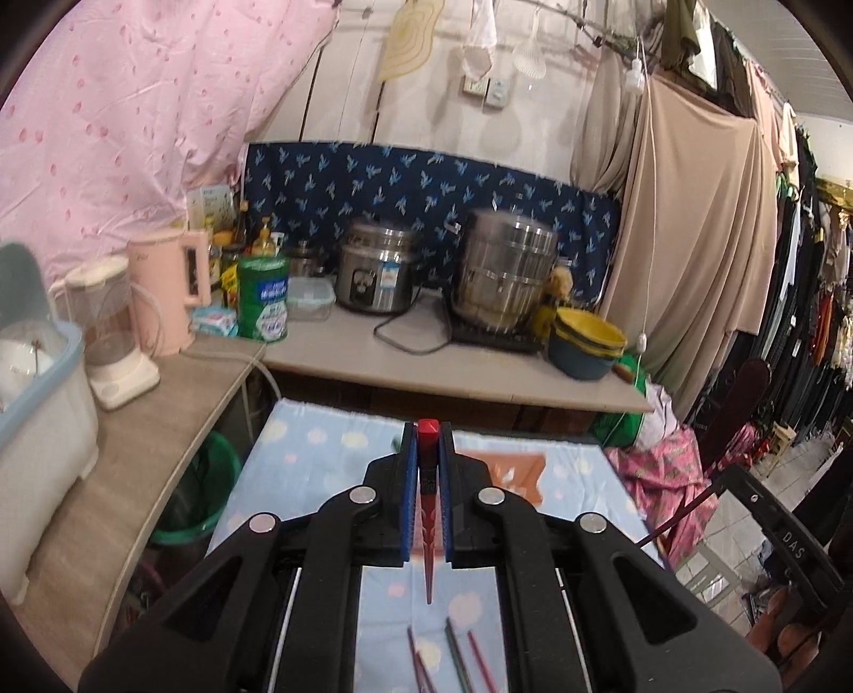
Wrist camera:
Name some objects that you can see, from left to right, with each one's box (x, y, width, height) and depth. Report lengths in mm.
1. pink electric kettle: [127, 229, 84, 127], 437 mm
2. green plastic bucket: [151, 431, 91, 116], 494 mm
3. green can: [237, 256, 52, 86], 624 mm
4. clear plastic container: [287, 277, 48, 44], 818 mm
5. silver rice cooker: [335, 219, 86, 95], 870 mm
6. yellow plastic basin: [555, 308, 72, 45], 935 mm

